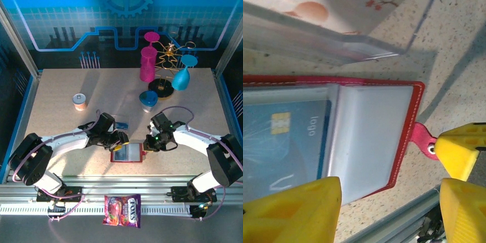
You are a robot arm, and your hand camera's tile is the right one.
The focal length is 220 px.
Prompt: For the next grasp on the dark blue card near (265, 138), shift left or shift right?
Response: left

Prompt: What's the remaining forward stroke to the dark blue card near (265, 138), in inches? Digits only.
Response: 0.6

